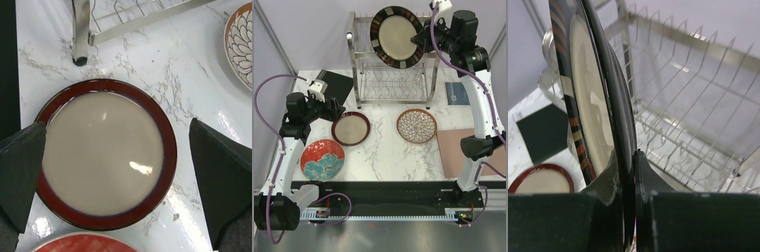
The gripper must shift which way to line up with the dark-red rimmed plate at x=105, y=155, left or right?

Left

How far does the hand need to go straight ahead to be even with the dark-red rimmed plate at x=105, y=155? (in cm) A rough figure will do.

About 9 centimeters

